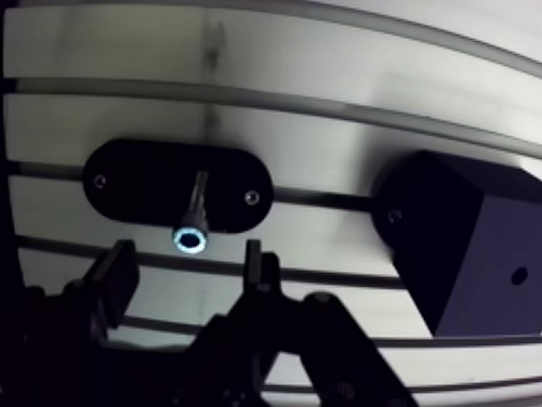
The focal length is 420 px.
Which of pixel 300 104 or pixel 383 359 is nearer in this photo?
pixel 383 359

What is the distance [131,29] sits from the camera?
0.624ft

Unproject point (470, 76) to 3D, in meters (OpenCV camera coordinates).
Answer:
(0.111, -0.071, 0.204)

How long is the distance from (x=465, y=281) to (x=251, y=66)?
14.6 cm

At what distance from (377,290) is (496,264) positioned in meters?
0.097

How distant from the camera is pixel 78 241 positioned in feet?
0.767

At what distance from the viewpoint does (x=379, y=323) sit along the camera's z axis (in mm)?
264

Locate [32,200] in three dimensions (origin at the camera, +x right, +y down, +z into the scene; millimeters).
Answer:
(-145, -2, 223)

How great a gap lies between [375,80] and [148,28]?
12.0cm

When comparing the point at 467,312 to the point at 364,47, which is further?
the point at 364,47

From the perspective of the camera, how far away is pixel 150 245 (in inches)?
9.28

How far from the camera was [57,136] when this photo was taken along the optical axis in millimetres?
209

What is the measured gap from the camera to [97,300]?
12.7cm

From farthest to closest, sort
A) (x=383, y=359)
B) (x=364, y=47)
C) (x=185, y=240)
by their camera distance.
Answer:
1. (x=364, y=47)
2. (x=185, y=240)
3. (x=383, y=359)

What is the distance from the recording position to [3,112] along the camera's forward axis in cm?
20.1

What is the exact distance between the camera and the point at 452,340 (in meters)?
0.277

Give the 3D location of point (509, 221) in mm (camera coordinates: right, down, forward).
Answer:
(104, 7, 160)

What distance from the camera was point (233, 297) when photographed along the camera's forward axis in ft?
0.825

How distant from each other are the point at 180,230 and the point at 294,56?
0.102 metres

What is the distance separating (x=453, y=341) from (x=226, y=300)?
0.566ft

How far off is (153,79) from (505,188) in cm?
18.1

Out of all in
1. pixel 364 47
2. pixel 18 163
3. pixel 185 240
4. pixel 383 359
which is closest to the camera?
pixel 383 359

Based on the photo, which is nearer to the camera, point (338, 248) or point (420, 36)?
point (420, 36)
